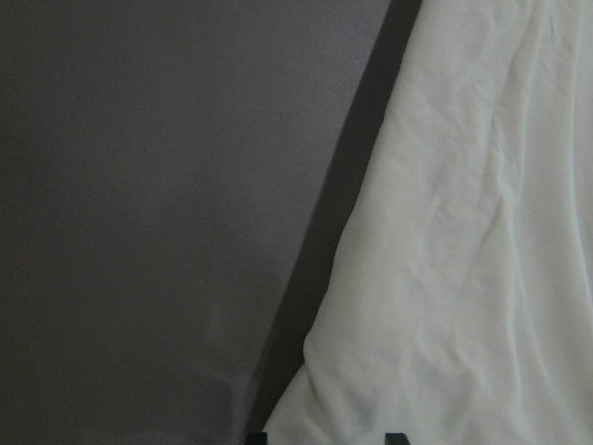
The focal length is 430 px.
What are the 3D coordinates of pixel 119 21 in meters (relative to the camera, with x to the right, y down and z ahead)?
(-0.057, -0.066, 0.139)

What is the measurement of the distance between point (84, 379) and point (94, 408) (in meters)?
0.010

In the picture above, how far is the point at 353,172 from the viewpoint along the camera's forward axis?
178mm

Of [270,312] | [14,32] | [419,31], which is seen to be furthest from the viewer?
[419,31]

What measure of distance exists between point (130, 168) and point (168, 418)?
0.085m

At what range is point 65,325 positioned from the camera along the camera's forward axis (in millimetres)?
132

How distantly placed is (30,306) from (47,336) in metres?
0.011

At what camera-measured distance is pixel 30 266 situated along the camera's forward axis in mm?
128

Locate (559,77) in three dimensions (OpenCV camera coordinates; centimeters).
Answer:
(14.4, -8.1, 23.5)

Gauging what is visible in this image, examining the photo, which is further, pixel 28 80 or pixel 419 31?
pixel 419 31

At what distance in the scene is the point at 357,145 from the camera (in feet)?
0.584

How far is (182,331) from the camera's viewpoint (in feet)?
0.483

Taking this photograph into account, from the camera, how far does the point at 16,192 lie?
12.6 centimetres

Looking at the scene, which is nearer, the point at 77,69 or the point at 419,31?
the point at 77,69

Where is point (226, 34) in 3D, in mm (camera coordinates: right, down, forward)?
(-25, -67, 153)

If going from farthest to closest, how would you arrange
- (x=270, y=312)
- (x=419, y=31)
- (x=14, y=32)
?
1. (x=419, y=31)
2. (x=270, y=312)
3. (x=14, y=32)

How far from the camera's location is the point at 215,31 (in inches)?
5.96

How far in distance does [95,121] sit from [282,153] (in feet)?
0.208

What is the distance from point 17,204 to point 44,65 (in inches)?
1.68

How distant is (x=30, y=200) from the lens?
12.8 cm

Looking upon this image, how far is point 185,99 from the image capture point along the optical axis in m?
0.147

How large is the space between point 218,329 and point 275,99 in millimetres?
86

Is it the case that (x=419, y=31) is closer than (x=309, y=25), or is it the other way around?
(x=309, y=25)
